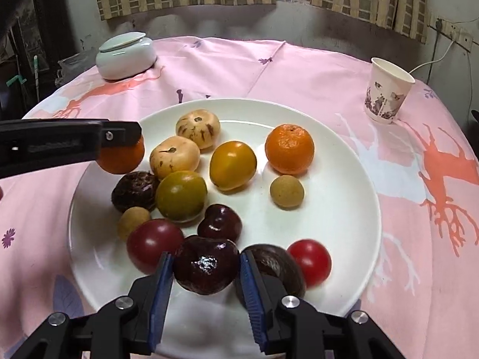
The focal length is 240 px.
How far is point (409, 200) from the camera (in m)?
0.173
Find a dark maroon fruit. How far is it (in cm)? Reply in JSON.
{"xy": [206, 270], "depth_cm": 10.7}
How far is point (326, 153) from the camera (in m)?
0.204
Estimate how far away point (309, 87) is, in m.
0.327
